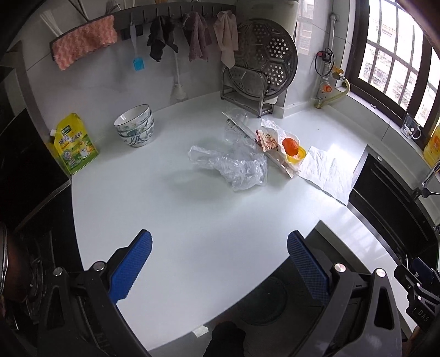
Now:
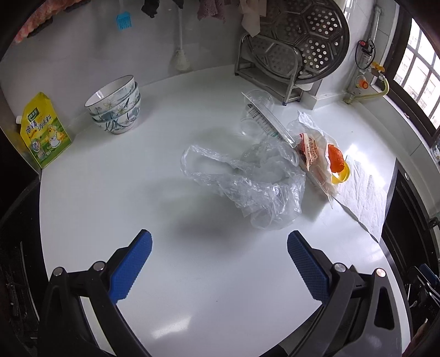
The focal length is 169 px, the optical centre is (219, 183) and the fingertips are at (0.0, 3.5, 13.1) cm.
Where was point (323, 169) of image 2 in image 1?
[281, 153]
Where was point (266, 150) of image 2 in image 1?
[237, 143]
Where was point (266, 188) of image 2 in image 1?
[236, 161]
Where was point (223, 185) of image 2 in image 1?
[212, 161]
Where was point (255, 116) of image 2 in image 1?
[232, 126]
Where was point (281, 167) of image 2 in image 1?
[246, 151]
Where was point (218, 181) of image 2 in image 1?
[209, 160]
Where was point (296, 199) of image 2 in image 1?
[257, 167]
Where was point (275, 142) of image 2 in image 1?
[243, 139]
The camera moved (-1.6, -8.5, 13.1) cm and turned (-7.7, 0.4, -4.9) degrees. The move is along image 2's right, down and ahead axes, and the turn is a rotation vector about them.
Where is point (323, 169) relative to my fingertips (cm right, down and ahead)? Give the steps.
Same point in image 1: (281, 153)
Lens distortion: too large to triangulate
Depth by eye: about 21.3 cm
Right of the camera: about 15.2 cm
Down from the camera: about -2.2 cm
From the fingertips = (right, down, depth) - fingertips = (15.2, -2.2, 21.3) - (0.0, 3.5, 13.1) = (15.2, -5.7, 8.2) cm
Would the fingertips close on that exact spot? no
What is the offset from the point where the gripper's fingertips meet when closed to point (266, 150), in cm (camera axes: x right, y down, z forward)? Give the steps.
Same point in image 1: (237, 143)
Lens distortion: small
Without the rotation = (237, 143) rotated by (7.7, -0.4, 4.9) degrees = (241, 120)
Disparity in y = 120 - 150 = -30 px
Pixels from centre = 120 - 183 = -63 px
Depth = (focal length * move down - pixels from centre * move ahead) / disparity = (169 * (-8.5) - (-63) * 13.1) / (-30) = (-1436.5 - (-825.3)) / (-30) = -611.2 / (-30) = 20.4 cm
Right of the camera: about 5.8 cm
Down from the camera: about -4.2 cm
From the fingertips = (right, down, depth) - fingertips = (5.8, -4.2, 20.4) - (0.0, 3.5, 13.1) = (5.8, -7.7, 7.3) cm
Would the fingertips close on that exact spot? no
